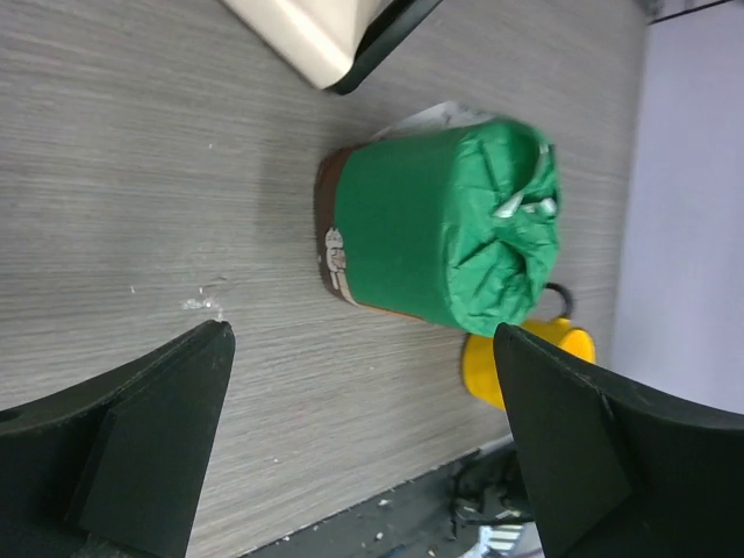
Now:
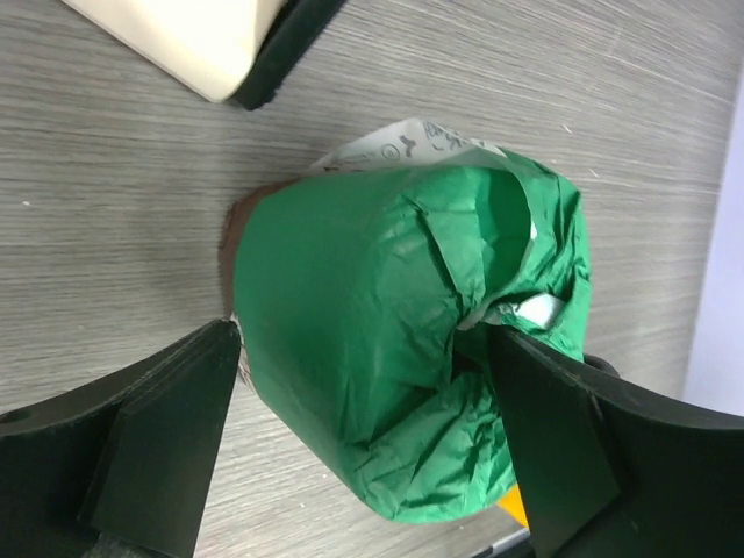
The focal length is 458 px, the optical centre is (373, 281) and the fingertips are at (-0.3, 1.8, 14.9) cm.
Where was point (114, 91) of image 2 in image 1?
[261, 77]
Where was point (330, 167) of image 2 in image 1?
[384, 138]
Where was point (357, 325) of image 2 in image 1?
[451, 200]
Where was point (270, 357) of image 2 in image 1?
[376, 242]
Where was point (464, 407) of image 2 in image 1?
[499, 261]
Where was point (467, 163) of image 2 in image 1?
[494, 123]
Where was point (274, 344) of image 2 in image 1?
[383, 231]
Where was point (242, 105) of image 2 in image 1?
[336, 92]
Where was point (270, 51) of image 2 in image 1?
[364, 58]
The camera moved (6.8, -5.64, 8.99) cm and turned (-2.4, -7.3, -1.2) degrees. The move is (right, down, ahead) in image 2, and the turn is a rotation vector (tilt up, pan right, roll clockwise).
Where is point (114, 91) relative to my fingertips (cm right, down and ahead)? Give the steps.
Match in image 1: (261, 77)
Lens distortion: small
With the camera's turn undone = (261, 77) rotated by (2.4, 7.3, 1.2) degrees = (324, 57)
Parallax in x = 324 − 114 = 210 px
Pixels from centre = 324 − 373 = -49 px
Depth = (focal length × move right − pixels from centre × move ahead) ÷ parallax = (458 × 6.8 − (-49) × 8.99) ÷ 210 = (3114.4 − (-440.51)) ÷ 210 = 3554.91 ÷ 210 = 16.9 cm
Right of the camera ≈ -9.7 cm
Down from the camera ≈ -7.1 cm
From the fingertips = (right, down, depth) − fingertips = (-9.7, -7.1, 16.9) − (-0.3, 1.8, 14.9) = (-9.4, -8.9, 2.0) cm
Would the fingertips close on that exact spot? no
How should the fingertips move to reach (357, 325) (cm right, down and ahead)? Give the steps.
Match in image 1: (451, 200)
Lens distortion: small
With the camera's turn undone = (451, 200) rotated by (2.4, 7.3, 1.2) degrees = (516, 180)
Parallax in x = 516 − 357 = 159 px
Pixels from centre = 516 − 373 = 143 px
Depth = (focal length × move right − pixels from centre × move ahead) ÷ parallax = (458 × 6.8 − 143 × 8.99) ÷ 159 = (3114.4 − 1285.57) ÷ 159 = 1828.83 ÷ 159 = 11.5 cm
Right of the camera = (x − centre x) × depth ÷ focal length = (357 − 373) × 11.5 ÷ 458 = -0.4 cm
Down from the camera = (y − centre y) × depth ÷ focal length = (325 − 281) × 11.5 ÷ 458 = 1.1 cm
From the fingertips = (right, down, depth) − fingertips = (-0.4, 1.1, 11.5) − (-0.3, 1.8, 14.9) = (-0.1, -0.7, -3.4) cm
Would the fingertips close on that exact spot? no
